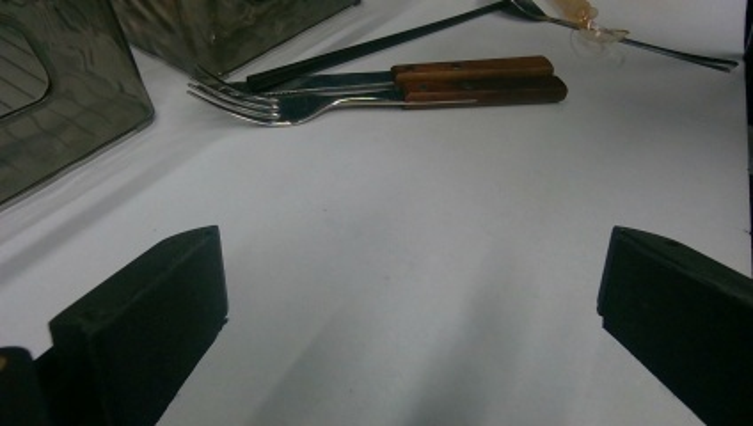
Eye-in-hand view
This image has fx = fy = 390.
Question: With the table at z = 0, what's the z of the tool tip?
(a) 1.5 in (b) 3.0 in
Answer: (a) 1.5 in

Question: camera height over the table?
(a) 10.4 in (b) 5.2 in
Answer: (b) 5.2 in

